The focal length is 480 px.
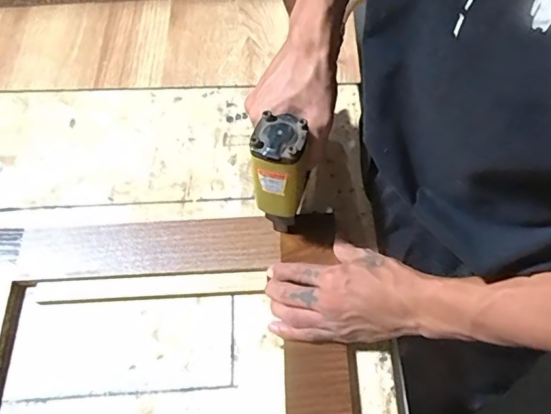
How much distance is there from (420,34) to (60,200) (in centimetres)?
44.5

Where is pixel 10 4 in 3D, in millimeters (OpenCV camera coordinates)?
(-371, -284, 725)

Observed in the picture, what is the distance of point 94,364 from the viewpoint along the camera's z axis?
47.7 cm

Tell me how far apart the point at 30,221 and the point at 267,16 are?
41.3cm

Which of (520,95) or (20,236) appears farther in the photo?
(20,236)

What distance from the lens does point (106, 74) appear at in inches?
26.00

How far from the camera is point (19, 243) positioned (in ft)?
1.716

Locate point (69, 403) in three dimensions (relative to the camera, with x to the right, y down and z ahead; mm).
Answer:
(-190, 183, 458)

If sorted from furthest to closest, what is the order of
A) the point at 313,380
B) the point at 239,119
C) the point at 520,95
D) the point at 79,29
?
1. the point at 79,29
2. the point at 239,119
3. the point at 313,380
4. the point at 520,95

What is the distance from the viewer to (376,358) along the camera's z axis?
0.460 m

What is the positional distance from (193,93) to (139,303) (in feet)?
0.927

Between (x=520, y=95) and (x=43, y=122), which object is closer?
(x=520, y=95)

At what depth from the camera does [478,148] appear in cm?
28.3

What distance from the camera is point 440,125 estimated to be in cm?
30.9

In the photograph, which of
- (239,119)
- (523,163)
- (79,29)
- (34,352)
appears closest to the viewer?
(523,163)

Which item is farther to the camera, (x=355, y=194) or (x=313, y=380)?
(x=355, y=194)

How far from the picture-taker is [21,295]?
50.7cm

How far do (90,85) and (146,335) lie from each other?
348mm

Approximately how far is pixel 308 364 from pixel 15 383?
278 mm

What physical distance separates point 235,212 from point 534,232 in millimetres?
324

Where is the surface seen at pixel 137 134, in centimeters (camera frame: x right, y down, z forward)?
(-16.8, -8.8, 61.1)

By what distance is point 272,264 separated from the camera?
0.495 meters

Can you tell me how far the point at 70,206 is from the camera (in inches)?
22.23
